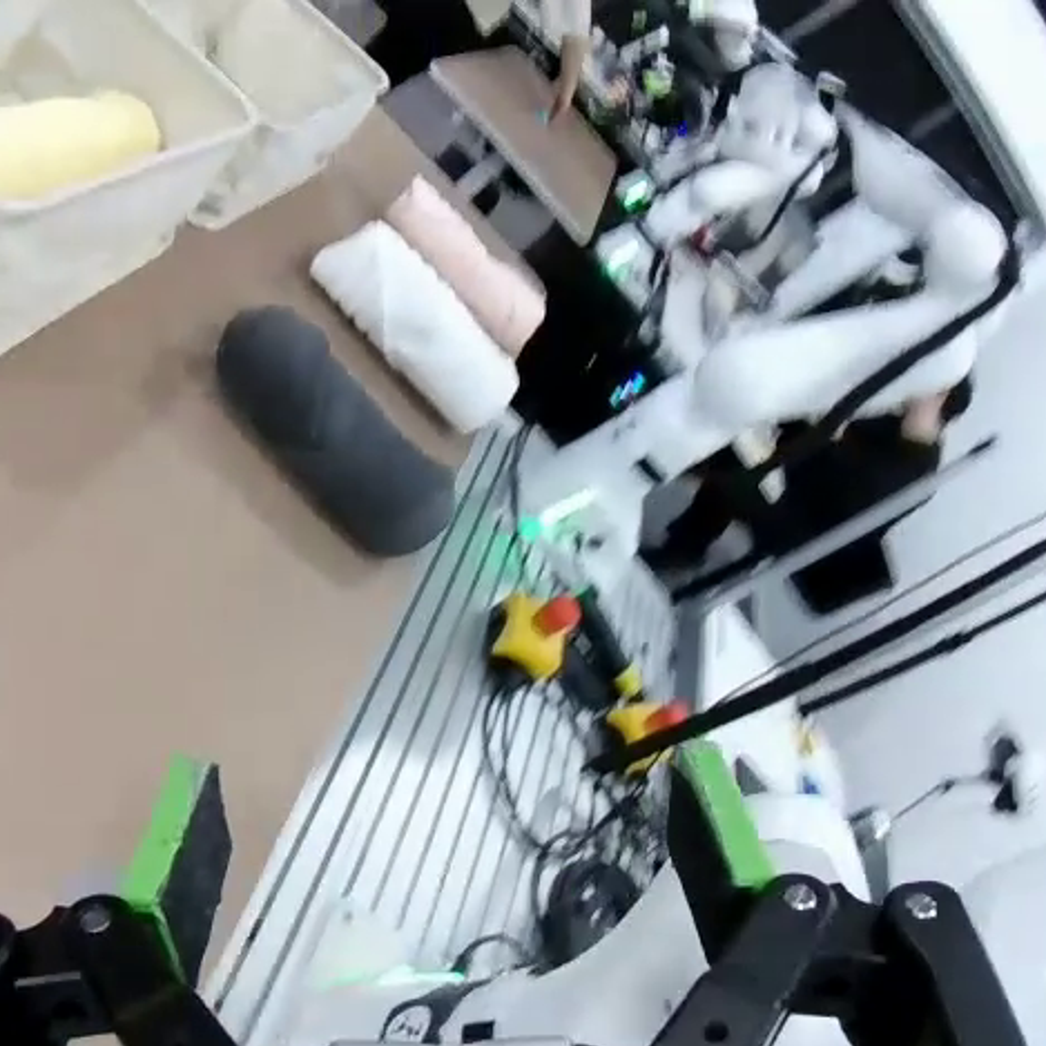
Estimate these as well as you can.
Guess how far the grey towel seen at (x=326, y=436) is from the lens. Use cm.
about 54.6 cm
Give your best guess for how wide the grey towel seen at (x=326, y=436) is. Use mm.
about 83 mm
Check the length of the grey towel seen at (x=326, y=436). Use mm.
about 212 mm
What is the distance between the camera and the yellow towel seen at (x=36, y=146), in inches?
about 16.8 in
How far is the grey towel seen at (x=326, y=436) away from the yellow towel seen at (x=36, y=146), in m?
about 0.279 m
